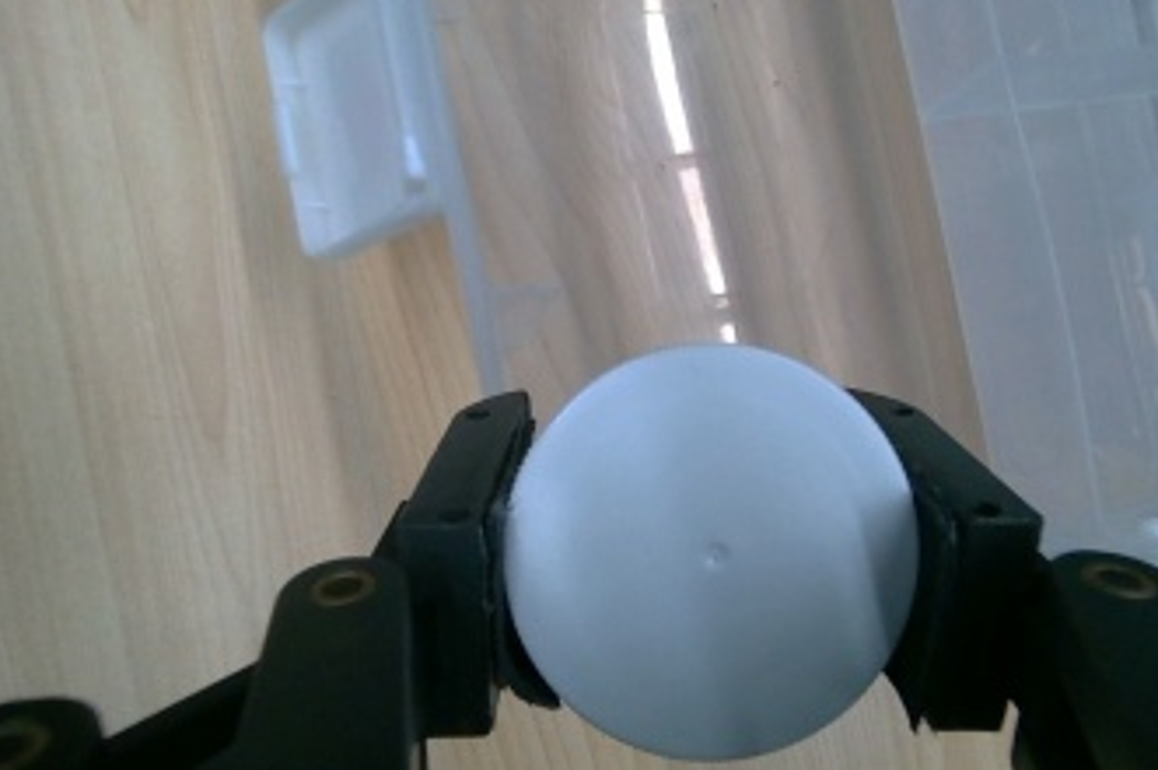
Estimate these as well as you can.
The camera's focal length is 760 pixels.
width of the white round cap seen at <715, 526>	4.2 cm
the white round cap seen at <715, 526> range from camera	7.8 cm
